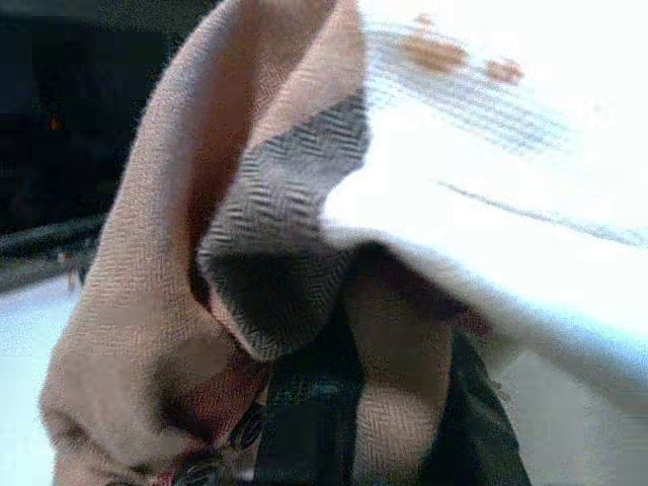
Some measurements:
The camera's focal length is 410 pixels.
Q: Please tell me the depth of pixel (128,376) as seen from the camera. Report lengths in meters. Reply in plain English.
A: Pixel (128,376) appears at a camera distance of 0.071 m.
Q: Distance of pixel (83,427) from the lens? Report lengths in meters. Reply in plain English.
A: Looking through the camera, pixel (83,427) is about 0.093 m away.
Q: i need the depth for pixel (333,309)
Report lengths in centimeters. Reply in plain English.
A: Pixel (333,309) has a depth from the camera of 6.1 cm.
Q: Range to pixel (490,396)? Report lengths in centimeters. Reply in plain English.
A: The distance between the lens and pixel (490,396) is 6.5 cm.
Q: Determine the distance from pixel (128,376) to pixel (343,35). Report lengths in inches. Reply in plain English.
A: Taking depth into account, pixel (128,376) and pixel (343,35) are 2.5 in apart.
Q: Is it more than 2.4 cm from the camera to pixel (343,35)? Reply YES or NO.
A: YES
